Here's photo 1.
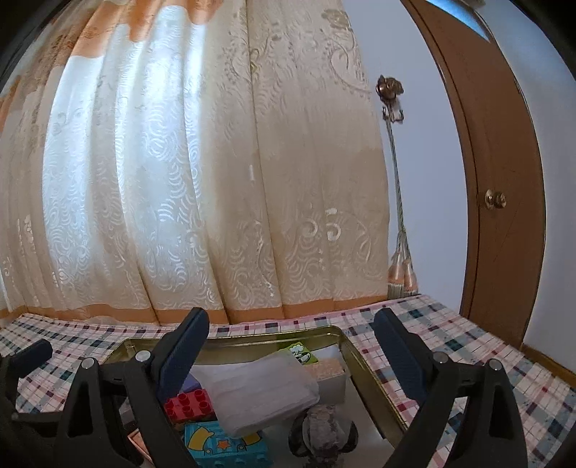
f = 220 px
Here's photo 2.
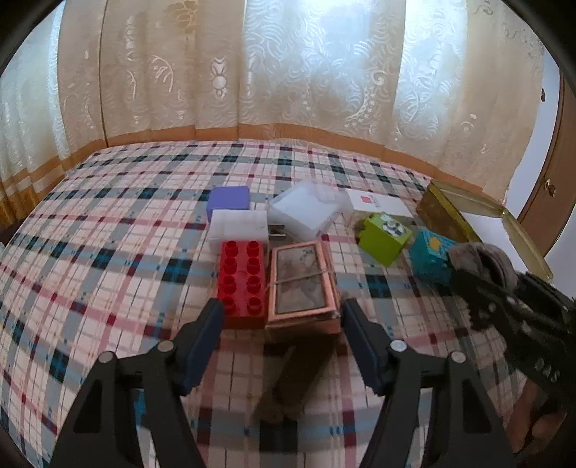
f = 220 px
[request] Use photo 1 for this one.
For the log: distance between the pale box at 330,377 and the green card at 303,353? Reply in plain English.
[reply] Approximately 5.2 centimetres.
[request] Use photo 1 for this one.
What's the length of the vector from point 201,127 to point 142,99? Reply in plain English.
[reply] It comes to 14.1 centimetres.
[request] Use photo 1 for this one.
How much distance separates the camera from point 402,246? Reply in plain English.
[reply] Around 43.3 centimetres.
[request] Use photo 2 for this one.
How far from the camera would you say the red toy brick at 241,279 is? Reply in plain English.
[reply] About 14.0 centimetres.
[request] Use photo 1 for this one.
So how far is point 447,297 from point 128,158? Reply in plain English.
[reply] It comes to 81.1 centimetres.
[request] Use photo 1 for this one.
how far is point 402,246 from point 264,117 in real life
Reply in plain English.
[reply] It's about 37.0 centimetres.
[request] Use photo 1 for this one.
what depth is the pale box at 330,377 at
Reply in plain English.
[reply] I'd estimate 17.2 centimetres.
